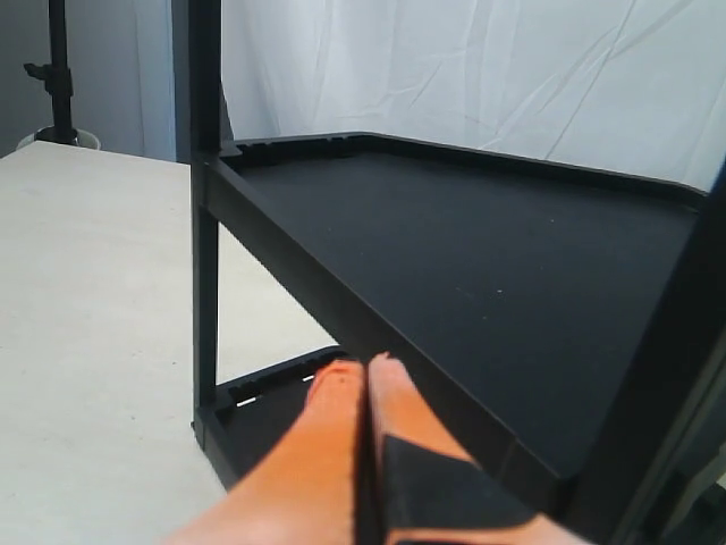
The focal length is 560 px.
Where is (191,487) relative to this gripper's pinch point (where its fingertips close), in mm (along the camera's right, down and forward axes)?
(-97, 104, 198)

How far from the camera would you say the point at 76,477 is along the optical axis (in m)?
0.31

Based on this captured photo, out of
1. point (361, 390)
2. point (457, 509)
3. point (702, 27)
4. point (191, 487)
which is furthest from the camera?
point (702, 27)

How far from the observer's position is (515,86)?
69.2 centimetres

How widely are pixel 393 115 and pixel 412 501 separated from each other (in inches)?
27.75

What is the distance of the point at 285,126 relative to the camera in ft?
2.57

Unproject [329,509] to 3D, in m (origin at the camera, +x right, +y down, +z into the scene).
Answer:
(-0.004, 0.030, 0.064)

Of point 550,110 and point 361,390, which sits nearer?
point 361,390

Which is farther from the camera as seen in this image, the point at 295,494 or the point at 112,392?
the point at 112,392

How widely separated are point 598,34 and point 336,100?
0.33 meters

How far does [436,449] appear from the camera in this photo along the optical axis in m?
0.08

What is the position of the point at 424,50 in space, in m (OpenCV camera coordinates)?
(0.079, -0.245, 0.698)

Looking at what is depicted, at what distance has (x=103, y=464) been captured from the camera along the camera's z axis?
320mm

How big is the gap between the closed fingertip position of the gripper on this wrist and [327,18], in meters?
0.67

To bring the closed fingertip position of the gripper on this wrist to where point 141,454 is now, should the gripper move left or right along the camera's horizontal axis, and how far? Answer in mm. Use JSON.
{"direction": "left", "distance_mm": 131}

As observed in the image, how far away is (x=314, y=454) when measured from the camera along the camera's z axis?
0.08 meters

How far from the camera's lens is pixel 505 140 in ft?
2.36

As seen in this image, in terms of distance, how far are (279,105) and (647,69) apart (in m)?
0.46

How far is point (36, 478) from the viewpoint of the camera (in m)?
0.31

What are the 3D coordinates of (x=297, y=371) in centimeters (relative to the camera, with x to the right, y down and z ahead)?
(-4.4, 8.6, 38.7)

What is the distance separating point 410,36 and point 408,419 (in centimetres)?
67.5

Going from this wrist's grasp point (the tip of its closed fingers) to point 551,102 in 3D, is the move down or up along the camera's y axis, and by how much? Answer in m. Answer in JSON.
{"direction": "up", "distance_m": 0.209}

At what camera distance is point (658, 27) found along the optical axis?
634mm

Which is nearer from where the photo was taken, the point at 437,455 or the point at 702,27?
the point at 437,455

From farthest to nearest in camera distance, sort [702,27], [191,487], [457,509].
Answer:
[702,27] > [191,487] > [457,509]

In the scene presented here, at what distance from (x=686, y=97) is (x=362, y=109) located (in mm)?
388

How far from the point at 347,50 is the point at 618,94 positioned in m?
0.34
